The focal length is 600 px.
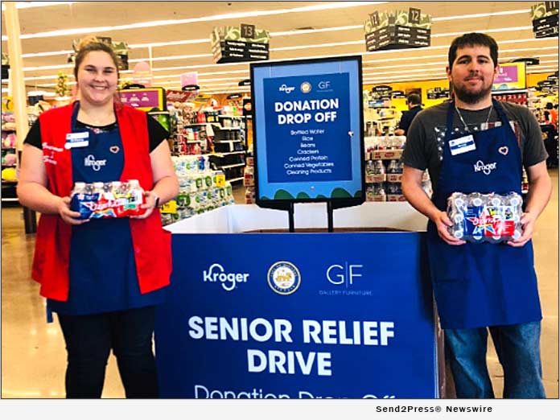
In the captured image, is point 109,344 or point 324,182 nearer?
point 109,344

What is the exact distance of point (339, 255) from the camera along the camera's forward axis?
229cm

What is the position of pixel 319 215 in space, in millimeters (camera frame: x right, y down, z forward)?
(215, 28, 3244)

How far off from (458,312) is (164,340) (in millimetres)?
1198

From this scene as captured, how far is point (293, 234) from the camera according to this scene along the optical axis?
2326 mm

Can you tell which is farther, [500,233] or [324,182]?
[324,182]

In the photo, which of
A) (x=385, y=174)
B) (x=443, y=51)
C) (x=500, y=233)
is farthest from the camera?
(x=443, y=51)

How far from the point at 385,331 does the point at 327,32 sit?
42.8 ft

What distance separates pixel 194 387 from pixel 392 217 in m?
1.35

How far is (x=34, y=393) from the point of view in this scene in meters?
3.41

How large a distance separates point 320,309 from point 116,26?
38.5ft

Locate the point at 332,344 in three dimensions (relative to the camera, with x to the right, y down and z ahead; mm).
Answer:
(205, 525, 2340)

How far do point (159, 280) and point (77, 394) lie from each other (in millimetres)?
518

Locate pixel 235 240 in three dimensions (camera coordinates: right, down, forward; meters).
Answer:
(-0.18, 0.12, 2.37)

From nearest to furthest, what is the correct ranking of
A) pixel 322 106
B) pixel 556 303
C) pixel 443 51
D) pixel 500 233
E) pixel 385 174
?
pixel 500 233
pixel 322 106
pixel 556 303
pixel 385 174
pixel 443 51

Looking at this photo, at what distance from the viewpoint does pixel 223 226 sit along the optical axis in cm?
321

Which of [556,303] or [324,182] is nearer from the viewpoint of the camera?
[324,182]

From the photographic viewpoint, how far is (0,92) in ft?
12.6

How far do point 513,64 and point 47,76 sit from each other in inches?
720

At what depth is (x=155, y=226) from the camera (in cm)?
217

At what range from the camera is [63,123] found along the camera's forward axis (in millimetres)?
2070

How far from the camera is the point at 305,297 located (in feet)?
7.68

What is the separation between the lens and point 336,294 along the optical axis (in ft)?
7.59
